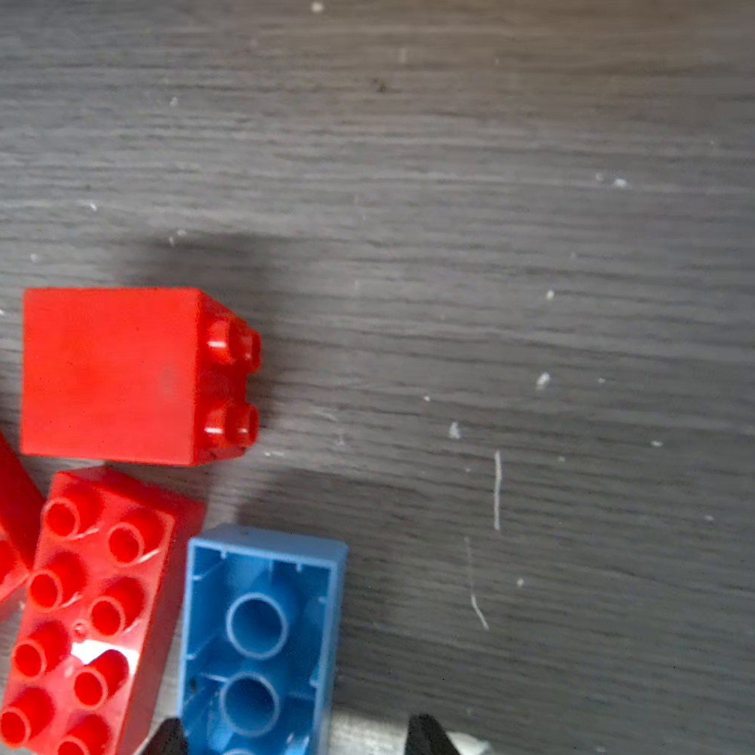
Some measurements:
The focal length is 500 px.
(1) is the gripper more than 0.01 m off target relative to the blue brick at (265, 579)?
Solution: yes
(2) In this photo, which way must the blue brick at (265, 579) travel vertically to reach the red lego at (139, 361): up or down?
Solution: up
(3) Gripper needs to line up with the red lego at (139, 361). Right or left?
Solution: left
